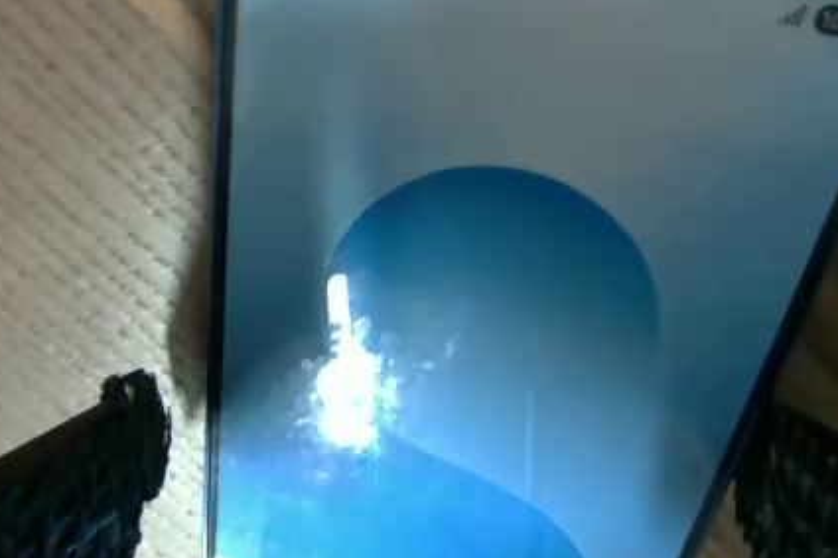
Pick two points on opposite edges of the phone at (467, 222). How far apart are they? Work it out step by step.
Real size ≈ 8.2 cm
Edge pixels: (216, 215), (837, 234)
Size in pixels = √((837 − 216)² + (234 − 215)²) = 621 px
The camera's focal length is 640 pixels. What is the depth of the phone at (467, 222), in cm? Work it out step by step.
Depth = focal length × real size / size in pixels = 640 × 8.2 / 621 = 8.5 cm
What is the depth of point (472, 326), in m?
0.088
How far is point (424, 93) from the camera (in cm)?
7.9
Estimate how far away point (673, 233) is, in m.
0.082
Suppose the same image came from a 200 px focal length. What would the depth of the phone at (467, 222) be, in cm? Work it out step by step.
Depth = focal length × real size / size in pixels = 200 × 8.2 / 621 = 2.6 cm
